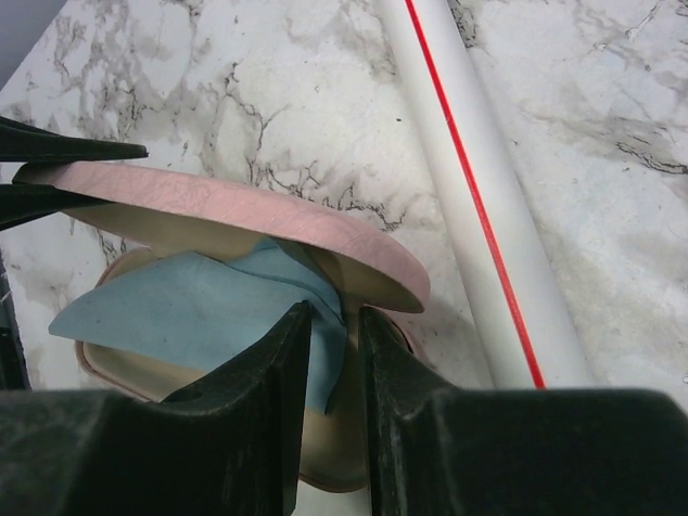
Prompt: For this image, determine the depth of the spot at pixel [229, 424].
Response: 61 mm

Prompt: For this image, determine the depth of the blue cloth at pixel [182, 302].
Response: 177 mm

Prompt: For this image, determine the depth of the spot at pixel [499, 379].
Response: 115 mm

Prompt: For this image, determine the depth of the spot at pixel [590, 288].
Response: 129 mm

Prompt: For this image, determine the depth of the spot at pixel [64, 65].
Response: 345 mm

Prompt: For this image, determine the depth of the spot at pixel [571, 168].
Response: 141 mm

